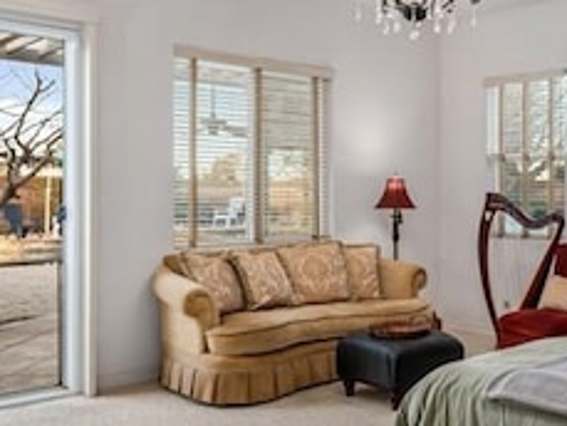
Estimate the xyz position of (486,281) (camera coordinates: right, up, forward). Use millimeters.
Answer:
(1684, -560, 6037)

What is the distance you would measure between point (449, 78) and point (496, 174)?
106cm

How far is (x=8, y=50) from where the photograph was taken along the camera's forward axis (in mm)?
7022

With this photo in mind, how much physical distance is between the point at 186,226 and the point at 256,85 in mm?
1217

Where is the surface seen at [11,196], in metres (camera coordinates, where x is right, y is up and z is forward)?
(-2.39, 0.14, 7.48)

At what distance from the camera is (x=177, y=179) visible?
5.65 meters

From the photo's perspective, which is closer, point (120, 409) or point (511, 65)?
point (120, 409)

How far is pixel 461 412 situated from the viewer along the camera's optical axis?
2513 mm

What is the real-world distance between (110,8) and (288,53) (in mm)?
1411

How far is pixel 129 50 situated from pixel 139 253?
136 cm

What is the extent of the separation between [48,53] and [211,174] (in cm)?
200

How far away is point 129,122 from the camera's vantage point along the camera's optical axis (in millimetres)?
5365

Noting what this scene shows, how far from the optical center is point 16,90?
7326 millimetres

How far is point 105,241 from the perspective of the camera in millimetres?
5268

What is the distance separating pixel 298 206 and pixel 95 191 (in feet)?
5.57

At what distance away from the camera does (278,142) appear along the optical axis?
6.11m

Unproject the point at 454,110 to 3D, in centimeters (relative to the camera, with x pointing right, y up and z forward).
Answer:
(159, 95, 680)

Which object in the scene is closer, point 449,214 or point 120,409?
point 120,409

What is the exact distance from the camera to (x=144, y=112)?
543 cm

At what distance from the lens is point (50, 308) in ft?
27.4

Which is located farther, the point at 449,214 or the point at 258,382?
the point at 449,214
